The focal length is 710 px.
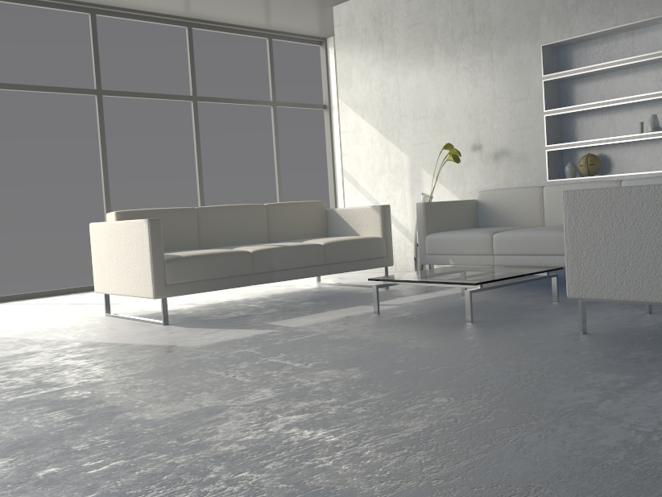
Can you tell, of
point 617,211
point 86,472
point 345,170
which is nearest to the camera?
point 86,472

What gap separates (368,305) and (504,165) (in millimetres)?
1925

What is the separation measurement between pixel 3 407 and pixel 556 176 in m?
4.13

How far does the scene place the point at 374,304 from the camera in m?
3.88

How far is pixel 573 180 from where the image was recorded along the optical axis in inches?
198

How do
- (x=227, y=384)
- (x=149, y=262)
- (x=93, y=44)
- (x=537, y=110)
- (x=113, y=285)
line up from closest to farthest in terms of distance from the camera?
(x=227, y=384) → (x=149, y=262) → (x=113, y=285) → (x=537, y=110) → (x=93, y=44)

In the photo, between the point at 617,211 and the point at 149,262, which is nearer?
the point at 617,211

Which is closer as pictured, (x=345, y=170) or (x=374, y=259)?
(x=374, y=259)

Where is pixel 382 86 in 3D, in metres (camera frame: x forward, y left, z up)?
(6.36, -0.46, 1.44)

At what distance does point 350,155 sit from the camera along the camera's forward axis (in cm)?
674

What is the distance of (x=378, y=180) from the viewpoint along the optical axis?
650 centimetres

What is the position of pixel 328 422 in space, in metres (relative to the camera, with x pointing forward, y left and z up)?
(1.94, 0.01, -0.47)

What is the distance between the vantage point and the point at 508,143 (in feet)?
17.8

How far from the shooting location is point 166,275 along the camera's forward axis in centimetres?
394

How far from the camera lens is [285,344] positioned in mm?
3138

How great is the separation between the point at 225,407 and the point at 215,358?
0.78 meters

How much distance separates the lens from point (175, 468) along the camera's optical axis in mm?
1655

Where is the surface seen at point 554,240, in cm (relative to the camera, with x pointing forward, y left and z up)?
(423, -133, 5)

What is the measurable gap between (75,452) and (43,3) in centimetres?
521

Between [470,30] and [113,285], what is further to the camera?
[470,30]

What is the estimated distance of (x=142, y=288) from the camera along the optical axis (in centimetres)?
399

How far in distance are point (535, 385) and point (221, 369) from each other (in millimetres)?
1166

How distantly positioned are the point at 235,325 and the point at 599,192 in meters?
1.95
